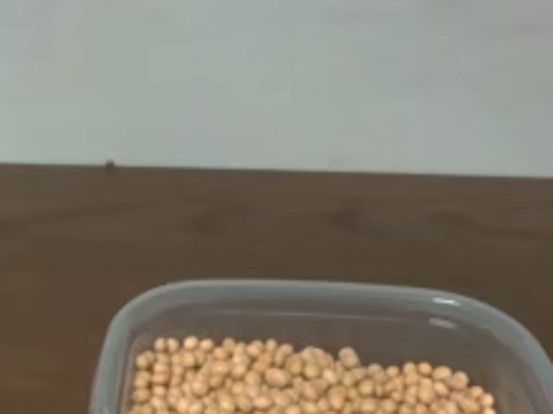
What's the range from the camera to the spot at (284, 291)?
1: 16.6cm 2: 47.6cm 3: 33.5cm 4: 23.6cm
3
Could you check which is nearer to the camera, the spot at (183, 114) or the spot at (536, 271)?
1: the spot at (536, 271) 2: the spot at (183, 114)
1
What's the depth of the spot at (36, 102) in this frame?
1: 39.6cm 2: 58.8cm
2
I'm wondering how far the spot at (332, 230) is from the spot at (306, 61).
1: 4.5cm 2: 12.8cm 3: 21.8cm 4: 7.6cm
2
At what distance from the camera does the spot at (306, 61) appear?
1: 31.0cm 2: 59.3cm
2
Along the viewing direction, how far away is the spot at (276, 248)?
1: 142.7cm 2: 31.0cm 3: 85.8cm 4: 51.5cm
4
